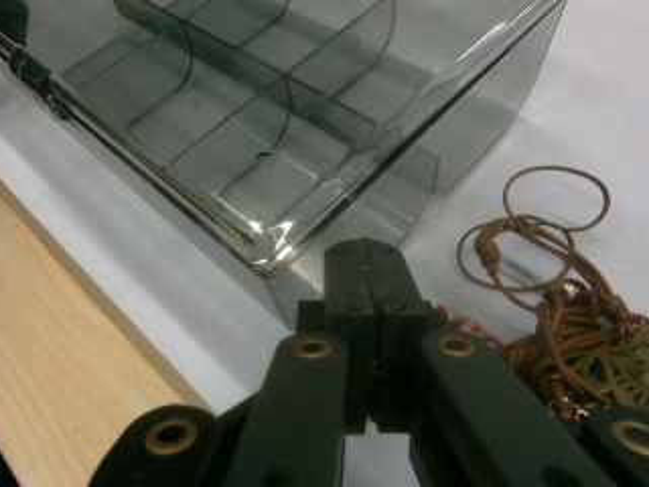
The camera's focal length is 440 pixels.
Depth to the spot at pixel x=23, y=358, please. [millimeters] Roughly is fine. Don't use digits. One hundred fifty-four millimetres
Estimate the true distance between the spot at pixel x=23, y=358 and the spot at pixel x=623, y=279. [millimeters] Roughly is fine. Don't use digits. One hundred ninety-eight millimetres
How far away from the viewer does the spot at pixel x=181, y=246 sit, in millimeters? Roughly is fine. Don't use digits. One hundred forty-seven millimetres
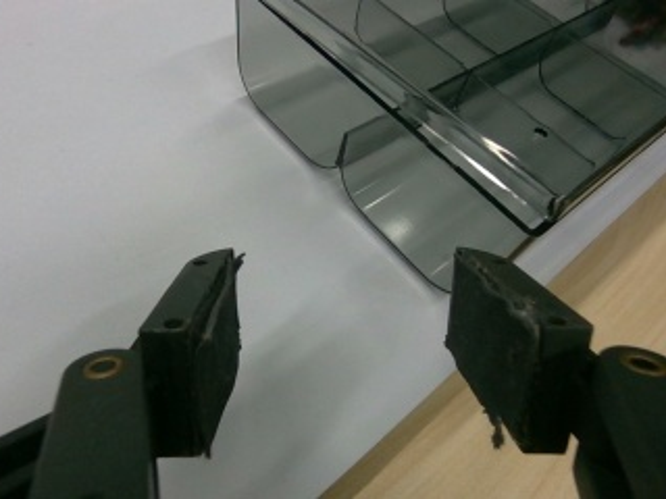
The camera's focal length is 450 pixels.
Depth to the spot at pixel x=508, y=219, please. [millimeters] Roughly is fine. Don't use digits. One hundred nine millimetres
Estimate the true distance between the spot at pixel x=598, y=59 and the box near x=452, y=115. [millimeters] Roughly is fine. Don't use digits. One hundred fifty-eight millimetres
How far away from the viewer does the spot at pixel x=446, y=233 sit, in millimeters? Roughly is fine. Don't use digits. One hundred twenty-nine millimetres
